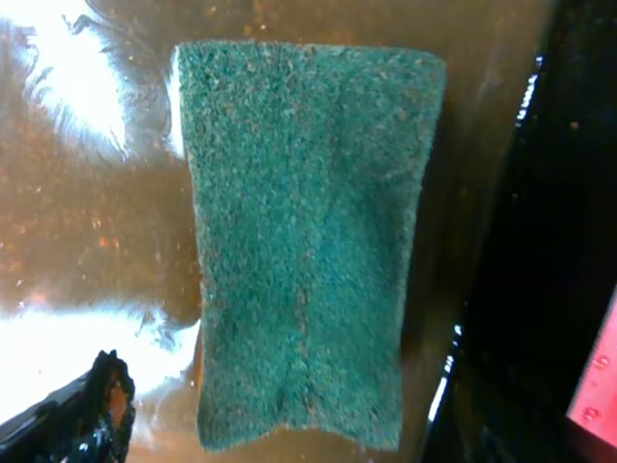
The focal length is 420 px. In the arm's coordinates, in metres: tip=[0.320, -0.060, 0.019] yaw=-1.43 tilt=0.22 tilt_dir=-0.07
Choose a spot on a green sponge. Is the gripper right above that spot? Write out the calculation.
Green sponge: at (306, 245)
Going straight down, the gripper lands at: (290, 369)
Error right in the picture: about 0.004 m
Error up in the picture: about 0.032 m
Picture right, in the arm's axes = (cos(yaw), sin(yaw)) = (cos(-1.43), sin(-1.43)) = (0.140, -0.990)
Picture up, in the arm's axes = (-sin(yaw), cos(yaw)) = (0.990, 0.140)
Move = error right * picture right + error up * picture up = 0.004 * (0.140, -0.990) + 0.032 * (0.990, 0.140) = (0.032, 0.001) m
New position = tip + move = (0.320, -0.060) + (0.032, 0.001) = (0.352, -0.059) m
Length of the move = sqrt(0.032^2 + 0.001^2) = 0.032 m
Lined up (within 0.02 m)? 0.032 >= 0.02, so no
